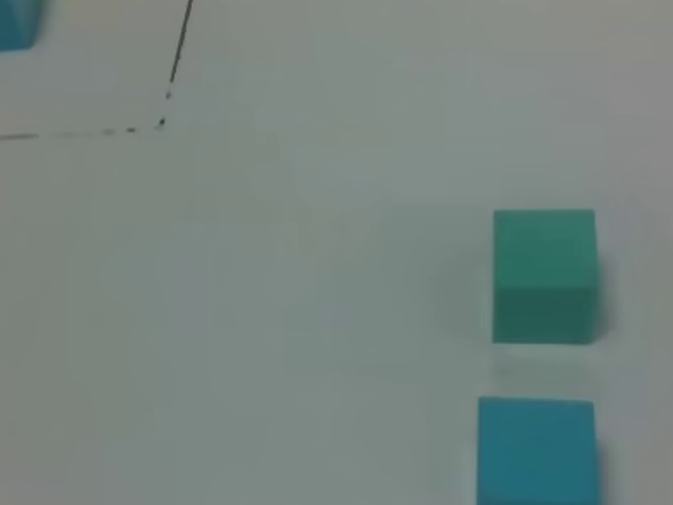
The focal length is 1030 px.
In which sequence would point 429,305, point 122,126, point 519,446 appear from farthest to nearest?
point 122,126, point 429,305, point 519,446

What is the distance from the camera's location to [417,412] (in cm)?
42.1

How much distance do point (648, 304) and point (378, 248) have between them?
120 mm

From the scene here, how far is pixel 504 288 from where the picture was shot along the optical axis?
41.7 centimetres

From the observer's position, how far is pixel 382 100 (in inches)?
21.74

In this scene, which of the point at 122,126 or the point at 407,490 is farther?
the point at 122,126

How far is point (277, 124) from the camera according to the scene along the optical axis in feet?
1.791

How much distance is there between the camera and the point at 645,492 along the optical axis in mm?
391

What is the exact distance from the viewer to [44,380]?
17.46 inches

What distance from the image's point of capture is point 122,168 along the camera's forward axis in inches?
20.93

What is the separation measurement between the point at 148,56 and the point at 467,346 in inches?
10.61

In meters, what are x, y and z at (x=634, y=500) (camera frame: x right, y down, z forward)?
(0.111, 0.093, 0.389)

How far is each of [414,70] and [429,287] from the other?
0.153m

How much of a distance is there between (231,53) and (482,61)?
0.140m

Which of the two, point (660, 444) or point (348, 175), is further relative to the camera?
point (348, 175)

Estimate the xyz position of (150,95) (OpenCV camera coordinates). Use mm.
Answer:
(-103, -86, 570)

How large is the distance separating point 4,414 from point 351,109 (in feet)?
0.782

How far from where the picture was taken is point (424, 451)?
40.8cm

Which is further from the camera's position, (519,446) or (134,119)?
(134,119)

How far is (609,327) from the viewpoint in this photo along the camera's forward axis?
0.443 metres

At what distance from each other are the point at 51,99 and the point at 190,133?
3.48 inches

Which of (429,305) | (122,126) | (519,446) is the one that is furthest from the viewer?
(122,126)

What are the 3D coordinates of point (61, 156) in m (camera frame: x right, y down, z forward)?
(-0.144, -0.050, 0.541)
